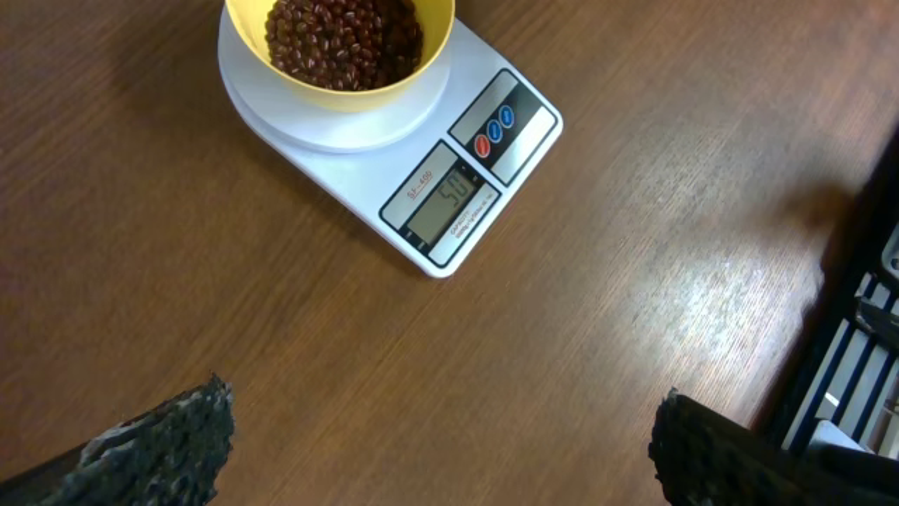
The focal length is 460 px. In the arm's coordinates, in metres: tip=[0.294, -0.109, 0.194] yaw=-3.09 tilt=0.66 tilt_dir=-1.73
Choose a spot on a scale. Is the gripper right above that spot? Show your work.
Scale: at (426, 160)
Going straight down, the gripper lands at: (396, 363)
Offset right in the image ≈ 0.014 m
Offset up in the image ≈ 0.130 m
Image right, in the arm's axes = (cos(yaw), sin(yaw)) = (cos(-3.09), sin(-3.09)) = (-0.999, -0.052)
Image up, in the arm's axes = (-sin(yaw), cos(yaw)) = (0.052, -0.999)
Move = offset right × image right + offset up × image up = 0.014 × (-0.999, -0.052) + 0.130 × (0.052, -0.999) = (-0.007, -0.131) m
Target = tip + move = (0.294, -0.109) + (-0.007, -0.131) = (0.287, -0.240) m
Distance to move = √((-0.007)² + (-0.131)²) = 0.131 m
Lined up (within 0.02 m)? 0.131 ≥ 0.02, so no
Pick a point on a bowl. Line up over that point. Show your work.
Bowl: at (329, 100)
Going straight down, the gripper lands at: (396, 363)
Offset right in the image ≈ -0.045 m
Offset up in the image ≈ 0.140 m
Image right, in the arm's axes = (cos(yaw), sin(yaw)) = (cos(-3.09), sin(-3.09)) = (-0.999, -0.052)
Image up, in the arm's axes = (-sin(yaw), cos(yaw)) = (0.052, -0.999)
Move = offset right × image right + offset up × image up = -0.045 × (-0.999, -0.052) + 0.140 × (0.052, -0.999) = (0.052, -0.138) m
Target = tip + move = (0.294, -0.109) + (0.052, -0.138) = (0.346, -0.247) m
Distance to move = √(0.052² + (-0.138)²) = 0.147 m
Lined up to begin with (within 0.02 m)? 0.147 ≥ 0.02, so no
